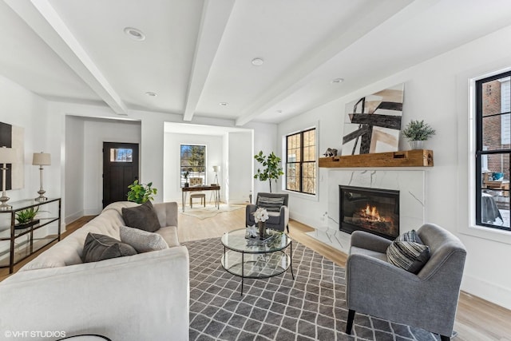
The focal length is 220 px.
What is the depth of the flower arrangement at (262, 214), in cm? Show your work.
Endpoints: (253, 215), (268, 215)
Actual size ≈ 20.2 cm
Size in pixels = 268 − 253 = 15 px
Distance from the camera = focal length × actual size ÷ size in pixels = 220 × 20.2 ÷ 15 = 296.3 cm
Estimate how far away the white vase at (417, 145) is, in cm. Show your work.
Endpoints: (408, 142), (424, 142)
Actual size ≈ 20.1 cm
Size in pixels = 424 − 408 = 16 px
Distance from the camera = focal length × actual size ÷ size in pixels = 220 × 20.1 ÷ 16 = 276.4 cm
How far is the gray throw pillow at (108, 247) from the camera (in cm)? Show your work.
Endpoints: (80, 256), (135, 250)
Actual size ≈ 39.2 cm
Size in pixels = √((135 − 80)² + (256 − 250)²) = 55 px
Distance from the camera = focal length × actual size ÷ size in pixels = 220 × 39.2 ÷ 55 = 156.8 cm
